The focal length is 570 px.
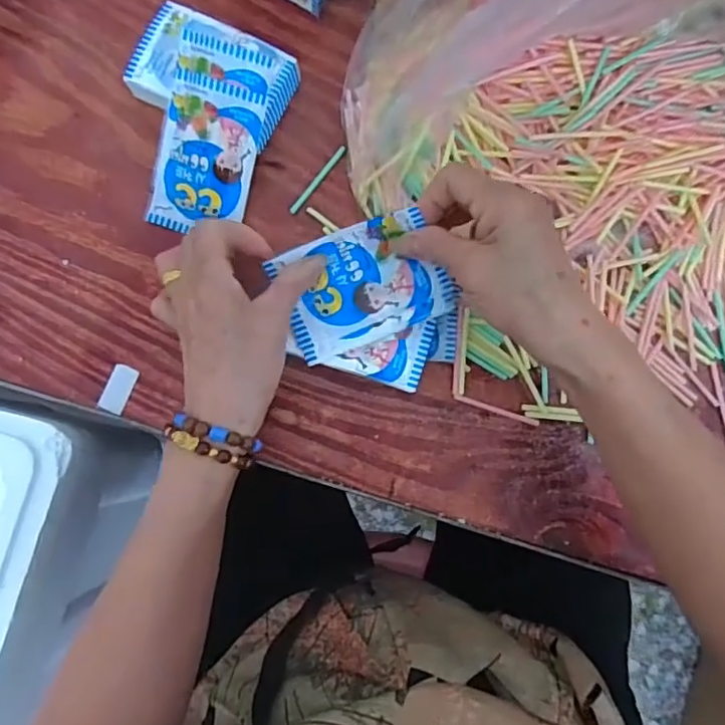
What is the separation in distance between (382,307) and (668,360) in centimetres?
21.4

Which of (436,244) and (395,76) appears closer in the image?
(436,244)

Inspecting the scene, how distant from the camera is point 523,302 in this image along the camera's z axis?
0.998 feet

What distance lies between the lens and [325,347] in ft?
1.246

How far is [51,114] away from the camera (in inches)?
16.54

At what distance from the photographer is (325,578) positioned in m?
0.544

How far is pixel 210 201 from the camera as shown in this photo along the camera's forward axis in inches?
15.85

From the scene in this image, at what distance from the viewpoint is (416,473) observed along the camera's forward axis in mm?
395

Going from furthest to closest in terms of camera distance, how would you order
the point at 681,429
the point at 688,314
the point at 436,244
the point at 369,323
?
1. the point at 688,314
2. the point at 369,323
3. the point at 436,244
4. the point at 681,429

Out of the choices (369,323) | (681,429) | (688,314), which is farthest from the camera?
(688,314)

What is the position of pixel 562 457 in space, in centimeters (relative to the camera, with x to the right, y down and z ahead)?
(14.1, 6.7, 40.2)

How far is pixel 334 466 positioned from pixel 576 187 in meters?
0.272

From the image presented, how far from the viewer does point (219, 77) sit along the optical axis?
1.246ft

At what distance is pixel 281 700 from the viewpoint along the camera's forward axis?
0.382 metres

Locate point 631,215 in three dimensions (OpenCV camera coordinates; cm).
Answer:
(19.6, -10.7, 41.6)

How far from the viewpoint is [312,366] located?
386 millimetres

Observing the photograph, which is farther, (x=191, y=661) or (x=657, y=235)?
(x=657, y=235)

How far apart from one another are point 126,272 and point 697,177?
41.6 centimetres

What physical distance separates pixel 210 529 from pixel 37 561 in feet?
0.452

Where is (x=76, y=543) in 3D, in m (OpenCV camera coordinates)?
(-0.212, 0.135, 0.423)

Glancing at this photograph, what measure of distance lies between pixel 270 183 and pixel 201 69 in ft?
0.277

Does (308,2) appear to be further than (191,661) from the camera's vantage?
Yes

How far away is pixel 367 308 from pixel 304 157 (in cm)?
13.6
